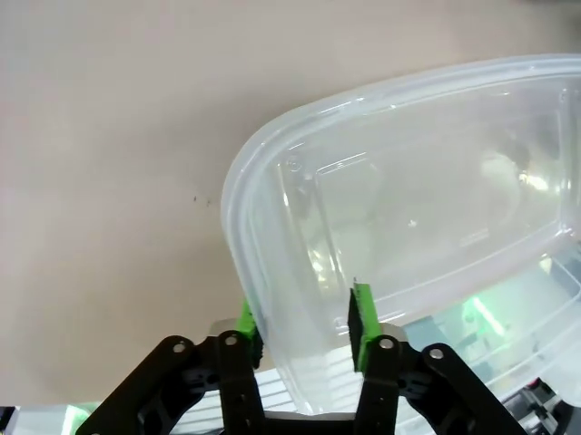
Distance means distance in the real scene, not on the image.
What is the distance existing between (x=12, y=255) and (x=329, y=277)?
0.24 m

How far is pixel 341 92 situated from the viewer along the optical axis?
0.19 metres

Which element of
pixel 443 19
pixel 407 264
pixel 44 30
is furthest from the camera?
pixel 407 264

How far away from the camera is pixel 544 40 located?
187mm

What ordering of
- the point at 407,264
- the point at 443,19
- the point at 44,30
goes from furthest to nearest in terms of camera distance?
the point at 407,264, the point at 443,19, the point at 44,30

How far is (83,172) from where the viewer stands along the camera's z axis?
18.0cm

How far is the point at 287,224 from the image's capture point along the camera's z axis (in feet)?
0.68

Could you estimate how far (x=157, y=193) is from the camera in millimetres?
193

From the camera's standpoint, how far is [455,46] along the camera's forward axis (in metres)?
0.18

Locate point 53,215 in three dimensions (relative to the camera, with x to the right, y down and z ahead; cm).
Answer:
(-16.3, -0.5, 18.5)

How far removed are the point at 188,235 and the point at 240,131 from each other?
0.241ft

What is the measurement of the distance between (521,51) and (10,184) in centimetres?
39.7

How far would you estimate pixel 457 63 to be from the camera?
0.617 feet

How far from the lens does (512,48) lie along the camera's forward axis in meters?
0.19

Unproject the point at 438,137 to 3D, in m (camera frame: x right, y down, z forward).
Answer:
(0.101, -0.058, 0.205)

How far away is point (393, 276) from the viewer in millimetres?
237

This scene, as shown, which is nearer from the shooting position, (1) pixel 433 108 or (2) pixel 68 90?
(2) pixel 68 90

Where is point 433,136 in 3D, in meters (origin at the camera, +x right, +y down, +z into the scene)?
(0.097, -0.058, 0.204)

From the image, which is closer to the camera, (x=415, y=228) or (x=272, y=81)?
(x=272, y=81)

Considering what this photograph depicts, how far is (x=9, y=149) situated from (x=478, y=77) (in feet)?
1.09

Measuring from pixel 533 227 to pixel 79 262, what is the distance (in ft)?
1.24

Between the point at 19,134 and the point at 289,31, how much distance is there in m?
0.19

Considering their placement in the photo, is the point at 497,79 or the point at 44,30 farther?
the point at 497,79
